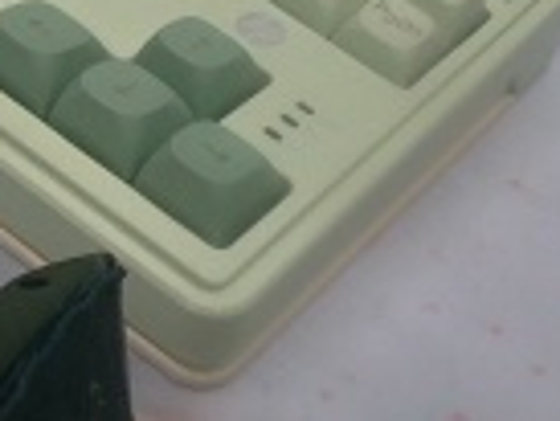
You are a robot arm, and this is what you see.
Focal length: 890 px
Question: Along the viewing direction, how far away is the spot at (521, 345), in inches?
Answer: ~6.9 in.

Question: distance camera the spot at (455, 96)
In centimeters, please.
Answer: ~18.2 cm.

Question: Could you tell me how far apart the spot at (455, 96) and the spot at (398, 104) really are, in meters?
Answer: ~0.015 m.

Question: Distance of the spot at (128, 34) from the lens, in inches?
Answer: ~6.7 in.

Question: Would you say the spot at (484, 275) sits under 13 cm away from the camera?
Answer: No.

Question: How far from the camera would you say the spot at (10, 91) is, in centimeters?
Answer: ~15.5 cm.

